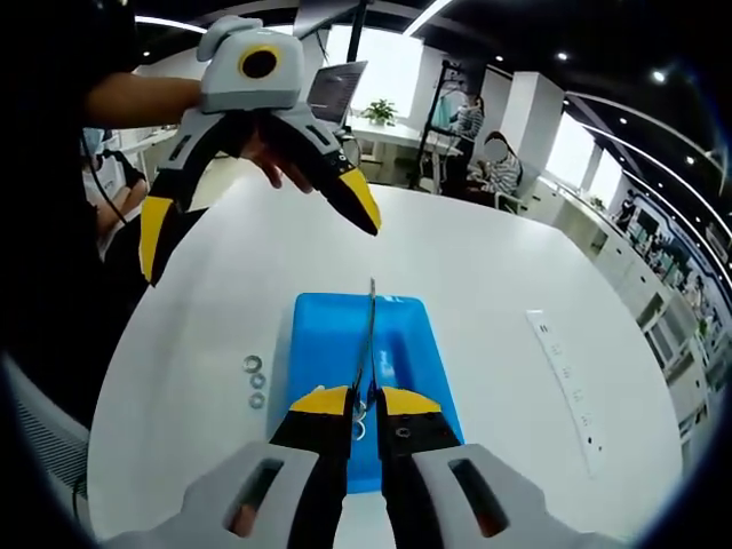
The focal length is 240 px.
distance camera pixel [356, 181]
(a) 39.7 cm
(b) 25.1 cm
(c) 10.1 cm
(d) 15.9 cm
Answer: d
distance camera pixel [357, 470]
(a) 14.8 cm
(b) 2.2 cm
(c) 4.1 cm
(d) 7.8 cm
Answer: a
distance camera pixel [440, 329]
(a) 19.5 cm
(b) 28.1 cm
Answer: b
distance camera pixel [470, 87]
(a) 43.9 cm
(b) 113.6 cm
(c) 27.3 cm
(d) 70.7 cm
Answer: b
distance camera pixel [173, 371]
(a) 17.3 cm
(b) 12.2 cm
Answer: a
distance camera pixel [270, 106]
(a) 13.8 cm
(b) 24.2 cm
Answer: a
